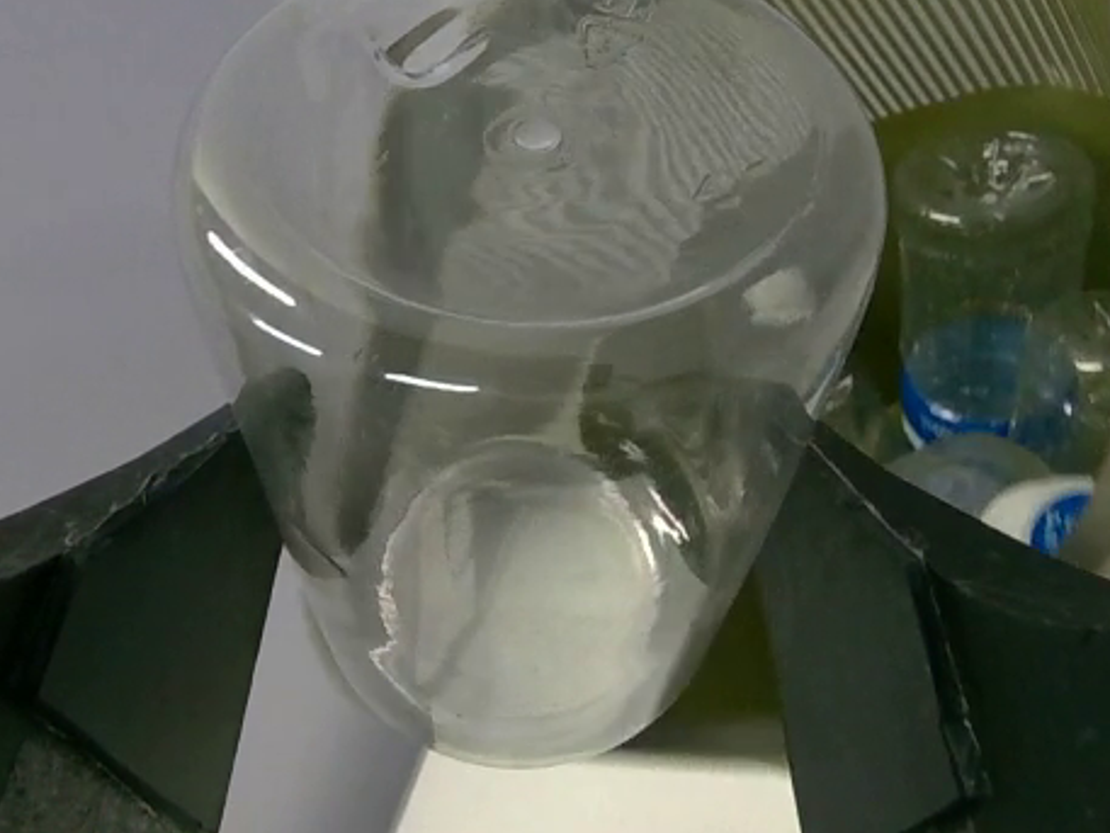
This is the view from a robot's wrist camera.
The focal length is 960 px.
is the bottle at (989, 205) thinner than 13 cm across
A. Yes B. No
A. Yes
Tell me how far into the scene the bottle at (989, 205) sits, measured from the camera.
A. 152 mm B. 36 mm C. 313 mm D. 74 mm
C. 313 mm
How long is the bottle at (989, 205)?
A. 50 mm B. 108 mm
B. 108 mm
